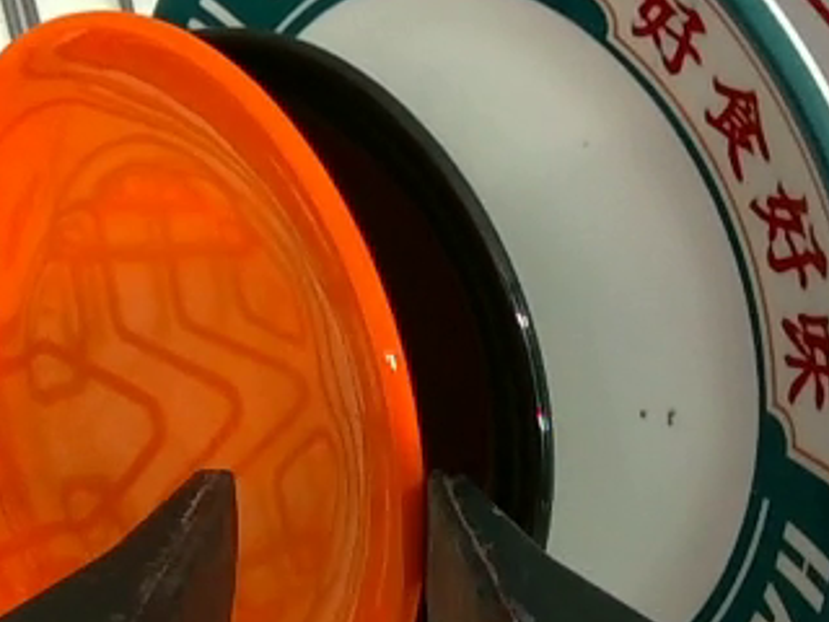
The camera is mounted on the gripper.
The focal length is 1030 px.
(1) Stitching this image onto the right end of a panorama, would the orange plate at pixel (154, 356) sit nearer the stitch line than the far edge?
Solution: Yes.
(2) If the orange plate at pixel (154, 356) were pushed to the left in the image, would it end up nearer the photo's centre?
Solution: No.
